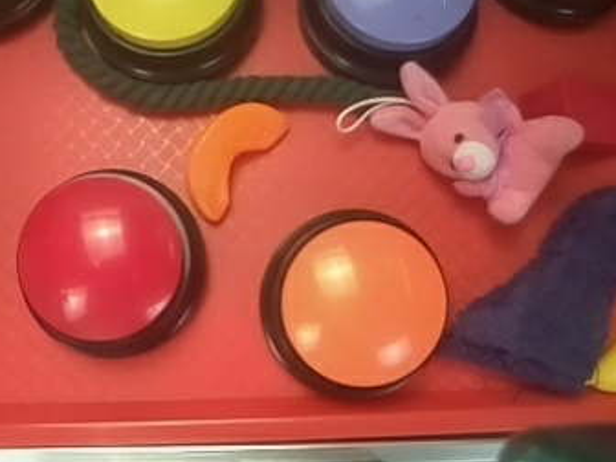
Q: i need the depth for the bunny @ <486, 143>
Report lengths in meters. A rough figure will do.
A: 0.27 meters.
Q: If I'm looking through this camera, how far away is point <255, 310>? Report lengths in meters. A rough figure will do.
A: 0.29 meters.
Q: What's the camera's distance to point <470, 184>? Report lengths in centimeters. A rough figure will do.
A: 28 centimeters.
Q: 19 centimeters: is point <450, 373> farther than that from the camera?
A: Yes.
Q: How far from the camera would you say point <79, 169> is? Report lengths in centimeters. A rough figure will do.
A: 29 centimeters.
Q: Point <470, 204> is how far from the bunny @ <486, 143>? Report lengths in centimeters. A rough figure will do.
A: 4 centimeters.
